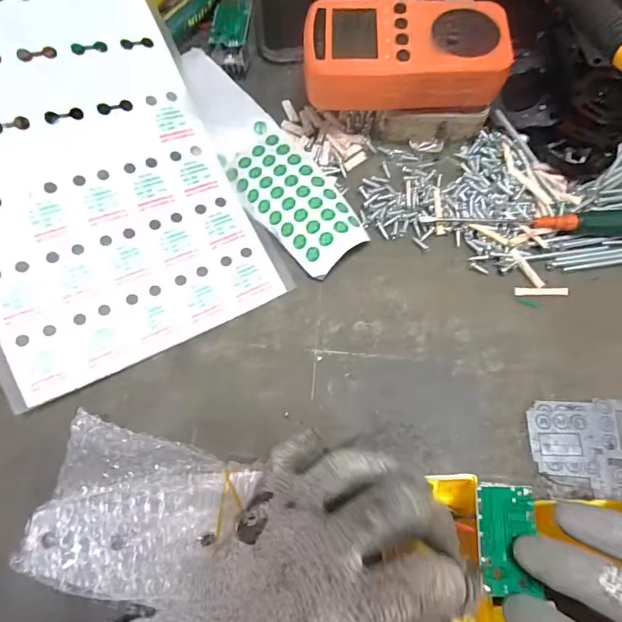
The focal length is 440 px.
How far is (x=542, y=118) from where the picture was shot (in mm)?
314

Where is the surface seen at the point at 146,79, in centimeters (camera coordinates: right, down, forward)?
(-11.4, -16.1, 30.9)

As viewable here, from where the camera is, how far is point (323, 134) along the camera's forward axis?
0.332 meters

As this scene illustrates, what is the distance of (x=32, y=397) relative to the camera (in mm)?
256

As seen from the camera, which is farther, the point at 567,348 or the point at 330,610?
the point at 567,348

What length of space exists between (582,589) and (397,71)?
0.917 feet

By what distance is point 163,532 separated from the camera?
225mm

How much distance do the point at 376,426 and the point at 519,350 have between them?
0.103 metres

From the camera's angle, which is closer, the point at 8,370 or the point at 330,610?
the point at 330,610

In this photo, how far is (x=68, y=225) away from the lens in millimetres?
280

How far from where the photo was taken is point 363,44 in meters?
0.279

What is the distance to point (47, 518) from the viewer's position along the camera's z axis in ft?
0.768

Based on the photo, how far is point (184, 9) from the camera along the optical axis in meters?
0.354

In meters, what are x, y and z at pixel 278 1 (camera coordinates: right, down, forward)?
(-0.027, -0.251, 0.361)

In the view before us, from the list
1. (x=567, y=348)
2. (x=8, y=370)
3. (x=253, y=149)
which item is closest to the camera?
(x=8, y=370)

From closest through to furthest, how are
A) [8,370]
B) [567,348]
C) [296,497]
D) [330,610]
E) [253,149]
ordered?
[330,610] < [296,497] < [8,370] < [567,348] < [253,149]

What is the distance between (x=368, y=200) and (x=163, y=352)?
172 mm

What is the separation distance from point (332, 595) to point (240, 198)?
245 millimetres

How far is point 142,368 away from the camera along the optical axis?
0.903 feet

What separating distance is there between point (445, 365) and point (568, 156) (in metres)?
0.182

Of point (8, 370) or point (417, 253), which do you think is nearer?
point (8, 370)

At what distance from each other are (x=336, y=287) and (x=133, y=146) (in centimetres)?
16.6

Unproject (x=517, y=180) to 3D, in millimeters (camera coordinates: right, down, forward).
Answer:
(142, -90, 306)
